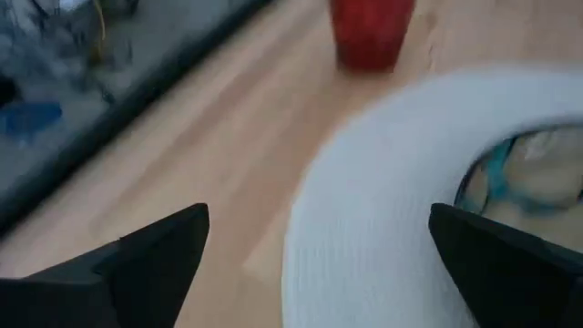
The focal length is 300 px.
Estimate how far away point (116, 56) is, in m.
2.015
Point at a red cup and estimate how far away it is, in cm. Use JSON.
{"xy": [369, 21], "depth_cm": 25.5}
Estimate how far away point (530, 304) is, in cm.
6.7
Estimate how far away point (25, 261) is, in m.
0.223
